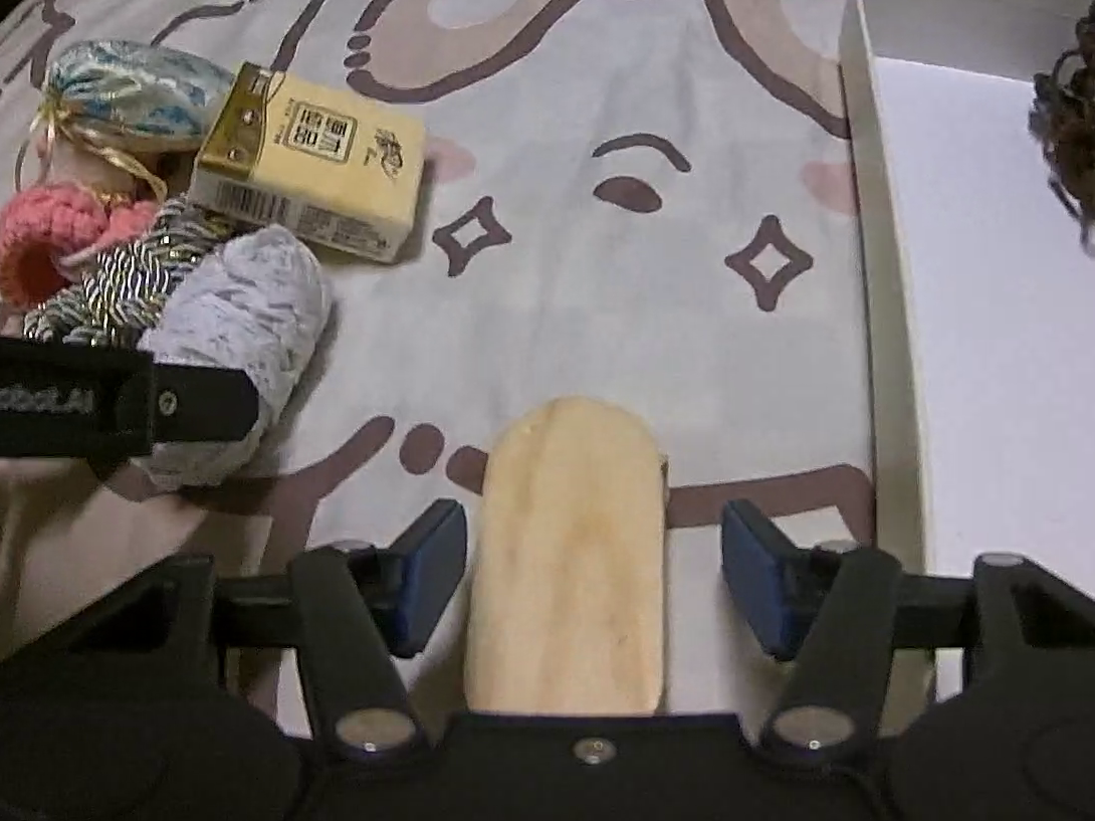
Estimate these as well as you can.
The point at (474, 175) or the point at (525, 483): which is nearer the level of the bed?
point at (474, 175)

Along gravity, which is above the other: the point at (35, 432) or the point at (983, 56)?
point at (35, 432)

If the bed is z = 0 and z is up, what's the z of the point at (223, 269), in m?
0.037

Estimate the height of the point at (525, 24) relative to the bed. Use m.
0.000

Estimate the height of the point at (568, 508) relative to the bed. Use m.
0.040

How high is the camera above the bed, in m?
0.183

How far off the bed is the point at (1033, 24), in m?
0.038

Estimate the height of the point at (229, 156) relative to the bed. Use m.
0.046

